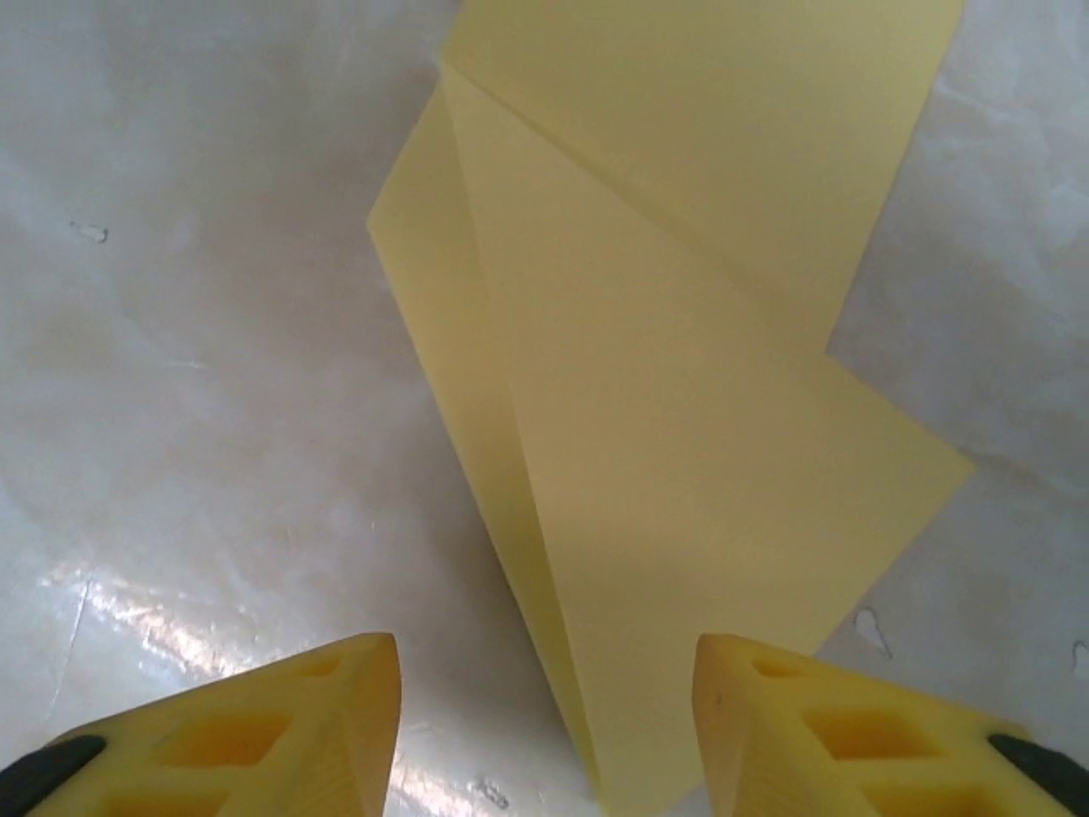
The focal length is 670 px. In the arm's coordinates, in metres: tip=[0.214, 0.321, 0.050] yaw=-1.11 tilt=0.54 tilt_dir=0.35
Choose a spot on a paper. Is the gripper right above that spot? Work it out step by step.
Paper: at (621, 297)
Spot straight below the gripper: (533, 609)
Offset right in the picture ≈ 0.019 m
Offset up in the picture ≈ 0.064 m
Picture right, in the arm's axes = (cos(yaw), sin(yaw)) = (cos(-1.11), sin(-1.11)) = (0.445, -0.896)
Picture up, in the arm's axes = (-sin(yaw), cos(yaw)) = (0.896, 0.445)
Move = offset right × picture right + offset up × picture up = 0.019 × (0.445, -0.896) + 0.064 × (0.896, 0.445) = (0.066, 0.011) m
New position = tip + move = (0.214, 0.321) + (0.066, 0.011) = (0.280, 0.332) m
Length of the move = √(0.066² + 0.011²) = 0.067 m
Lined up (within 0.02 m)? 0.067 ≥ 0.02, so no
